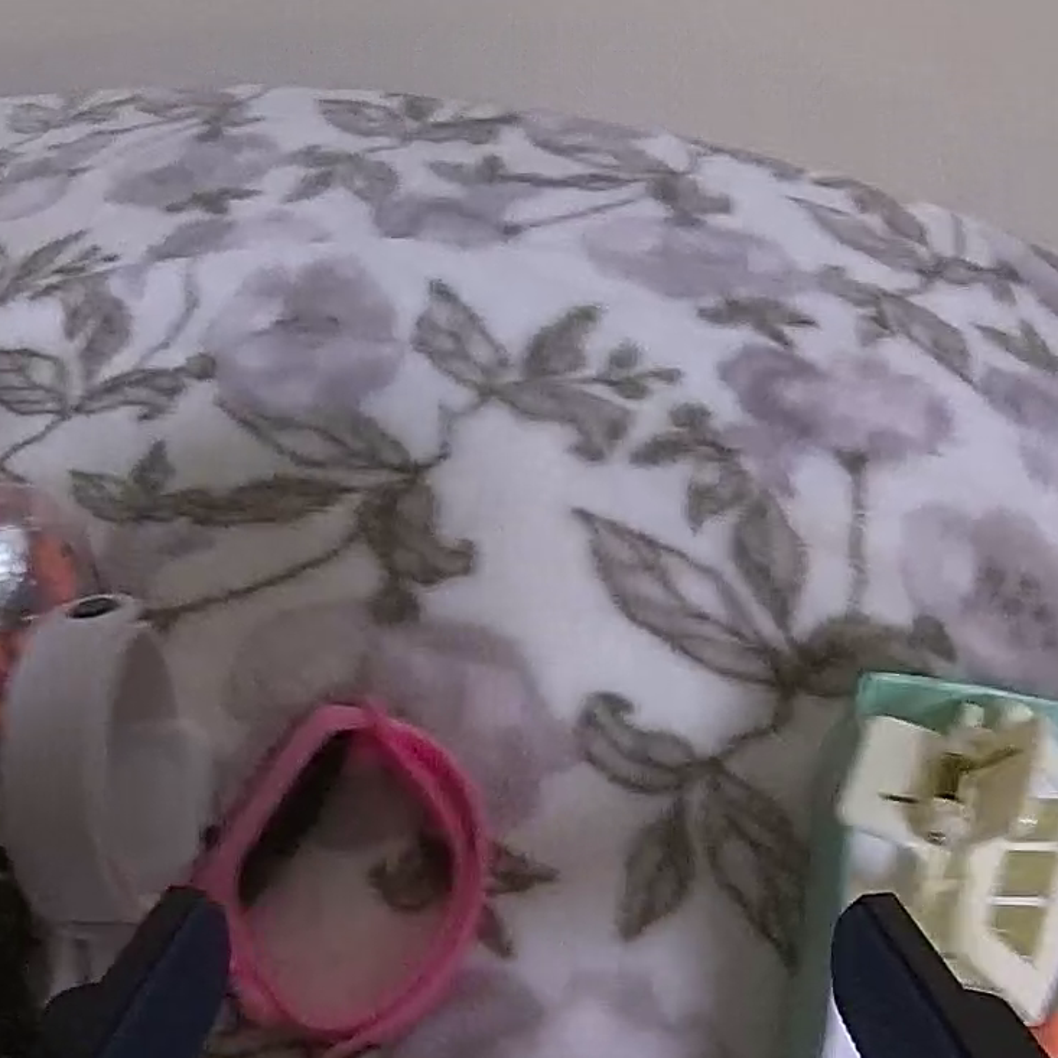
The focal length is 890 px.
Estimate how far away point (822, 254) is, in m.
0.28
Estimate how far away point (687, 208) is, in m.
0.29
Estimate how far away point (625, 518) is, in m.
0.21
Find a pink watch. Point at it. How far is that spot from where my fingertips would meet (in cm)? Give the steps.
Where the fingertips would meet: at (530, 898), depth: about 12.9 cm
Pink watch: at (277, 806), depth: about 15.5 cm
Forward = object depth - fingertip depth = 15.5 - 12.9 = 2.6 cm
Right of the fingertips: about -4.5 cm
Down from the fingertips: about -0.9 cm
Straight-line distance = sqrt(forward^2 + right^2 + down^2) = sqrt(2.6^2 + (-4.5)^2 + (-0.9)^2) = 5.3 cm
